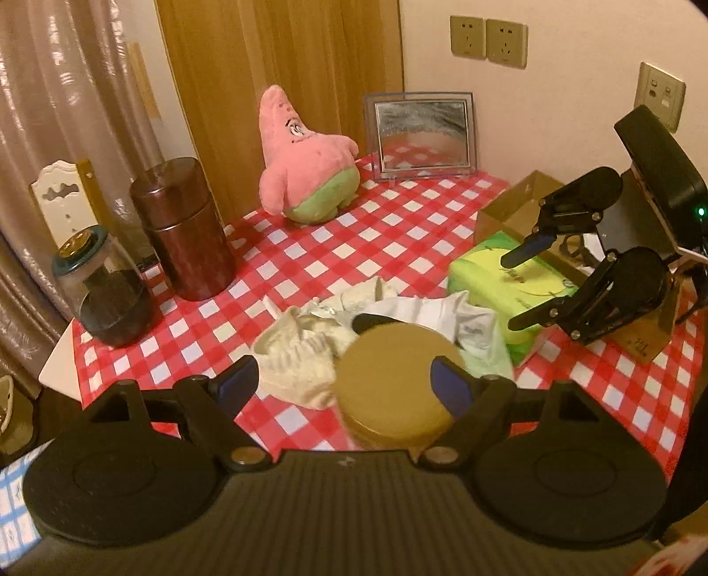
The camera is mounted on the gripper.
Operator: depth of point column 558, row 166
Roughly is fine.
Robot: 51 cm
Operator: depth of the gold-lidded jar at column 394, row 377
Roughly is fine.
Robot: 22 cm
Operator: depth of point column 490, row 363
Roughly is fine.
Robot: 33 cm
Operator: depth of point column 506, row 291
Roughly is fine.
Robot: 32 cm
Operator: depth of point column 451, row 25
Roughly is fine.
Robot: 50 cm
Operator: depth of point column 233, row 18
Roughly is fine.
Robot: 39 cm
